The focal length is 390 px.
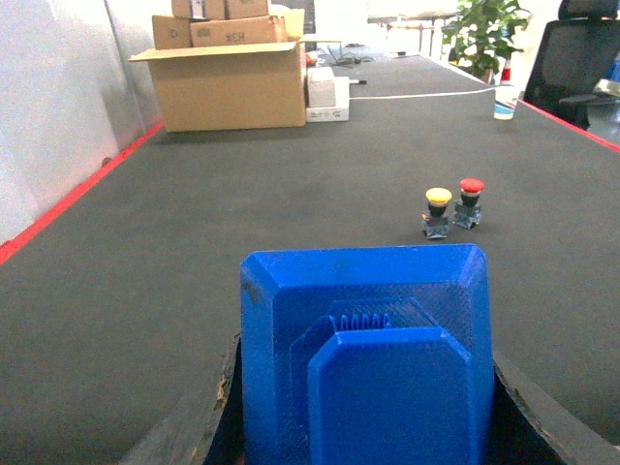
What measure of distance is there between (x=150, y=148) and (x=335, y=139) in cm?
55.8

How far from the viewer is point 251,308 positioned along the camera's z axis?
0.233ft

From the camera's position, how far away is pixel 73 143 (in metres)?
0.962

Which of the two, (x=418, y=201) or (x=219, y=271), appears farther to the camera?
(x=418, y=201)

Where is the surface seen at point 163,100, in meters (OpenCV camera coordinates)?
(-0.495, -0.451, 1.230)

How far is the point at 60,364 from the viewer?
479 millimetres

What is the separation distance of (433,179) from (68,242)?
749 millimetres

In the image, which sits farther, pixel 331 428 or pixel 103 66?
pixel 103 66

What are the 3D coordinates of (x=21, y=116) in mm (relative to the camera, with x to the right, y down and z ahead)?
(-617, -263, 806)

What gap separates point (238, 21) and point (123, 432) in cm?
111.8

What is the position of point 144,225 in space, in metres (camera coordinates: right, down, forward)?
(-0.345, -0.036, 0.770)

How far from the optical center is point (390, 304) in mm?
69

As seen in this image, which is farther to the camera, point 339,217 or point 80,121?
point 80,121

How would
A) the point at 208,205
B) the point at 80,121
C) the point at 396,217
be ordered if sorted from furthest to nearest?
the point at 80,121 > the point at 208,205 > the point at 396,217

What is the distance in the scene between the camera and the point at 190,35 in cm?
117.2

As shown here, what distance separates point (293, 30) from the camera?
4.444ft

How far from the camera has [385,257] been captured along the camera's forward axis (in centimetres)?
7.4

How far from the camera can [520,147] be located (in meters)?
1.011

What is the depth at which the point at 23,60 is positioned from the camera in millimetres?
819

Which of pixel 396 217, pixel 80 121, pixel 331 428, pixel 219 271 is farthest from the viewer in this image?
pixel 80 121

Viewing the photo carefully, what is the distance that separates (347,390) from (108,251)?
0.739 m

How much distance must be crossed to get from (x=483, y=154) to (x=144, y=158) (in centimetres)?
91.4

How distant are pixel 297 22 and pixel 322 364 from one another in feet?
5.036
